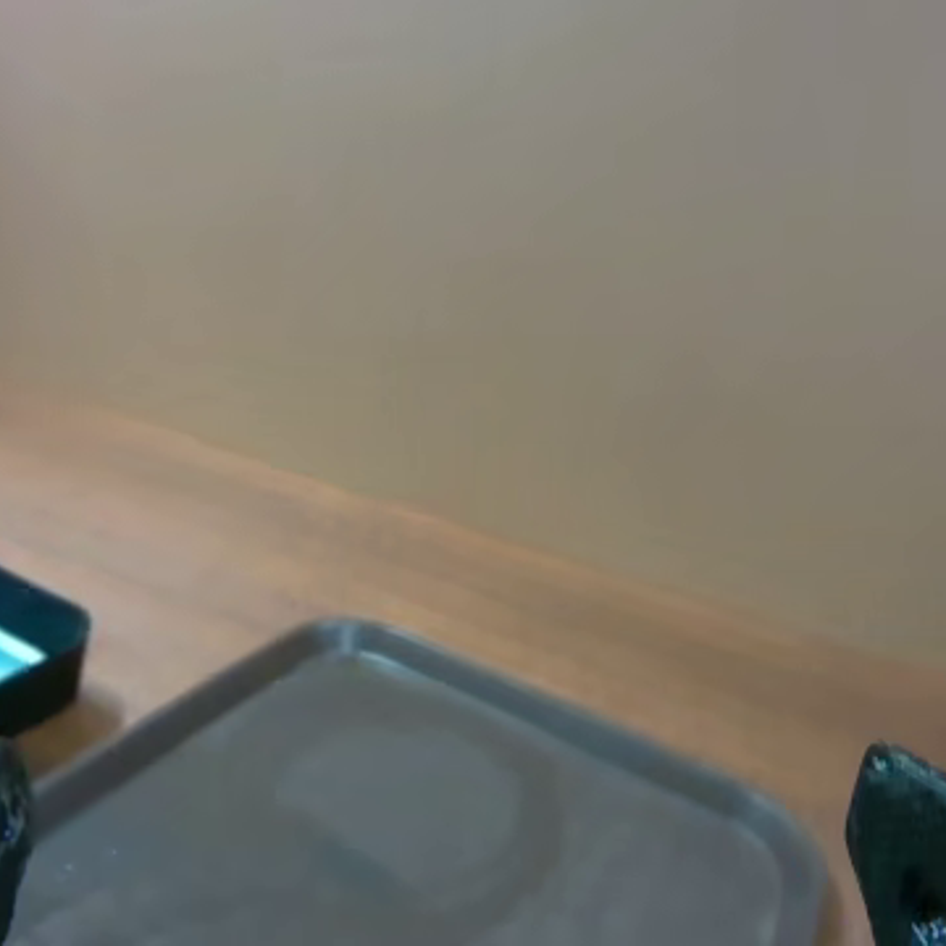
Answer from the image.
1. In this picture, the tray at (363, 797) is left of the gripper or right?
left
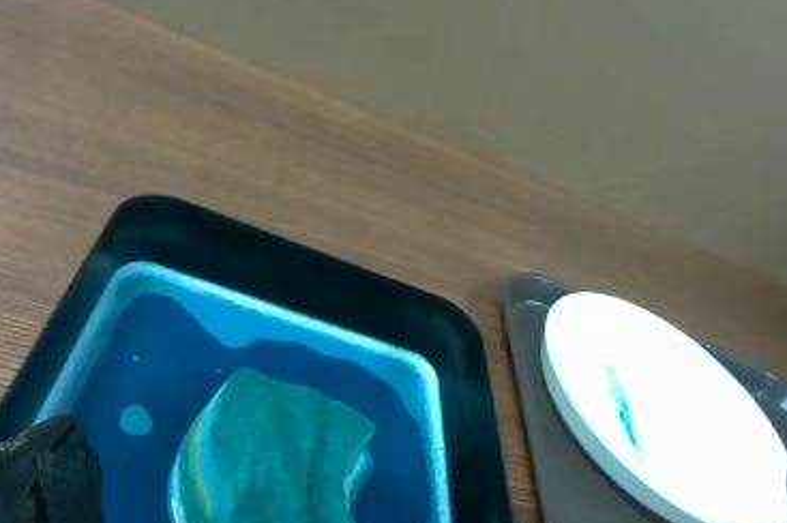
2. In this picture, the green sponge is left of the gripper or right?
left
